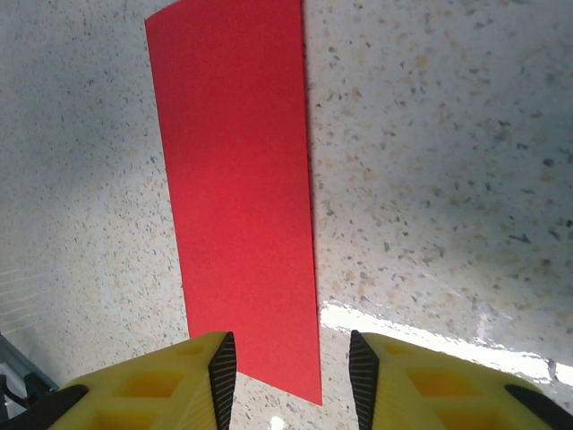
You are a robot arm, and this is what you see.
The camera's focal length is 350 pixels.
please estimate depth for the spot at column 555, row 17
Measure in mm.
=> Roughly 90 millimetres.
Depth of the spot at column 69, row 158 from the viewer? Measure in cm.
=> It's roughly 29.4 centimetres from the lens.
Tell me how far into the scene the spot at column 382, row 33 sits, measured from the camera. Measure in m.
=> It's about 0.118 metres away.
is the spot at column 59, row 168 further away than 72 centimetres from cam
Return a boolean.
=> false
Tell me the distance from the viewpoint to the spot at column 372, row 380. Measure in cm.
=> Looks like 7.3 centimetres.
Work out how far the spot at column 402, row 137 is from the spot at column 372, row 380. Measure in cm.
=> My estimate is 8.0 centimetres.
